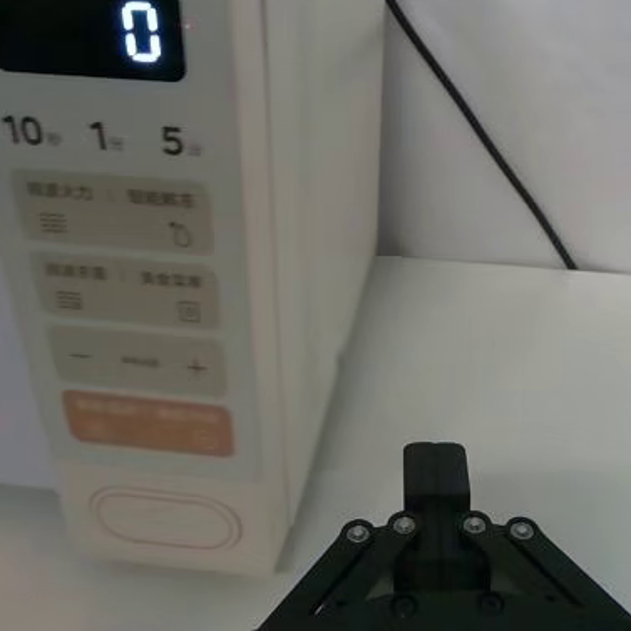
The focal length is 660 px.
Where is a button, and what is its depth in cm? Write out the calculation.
Position in the image: (159, 518)
Endpoints: (93, 509), (240, 528)
Apparent size = √((240 - 93)² + (528 - 509)²) = 148 px
Actual size ≈ 5.7 cm
Depth = focal length × actual size / apparent size = 660 × 5.7 / 148 = 25.4 cm
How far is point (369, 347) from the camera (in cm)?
42.2
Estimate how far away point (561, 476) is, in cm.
32.8
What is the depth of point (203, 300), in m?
0.200
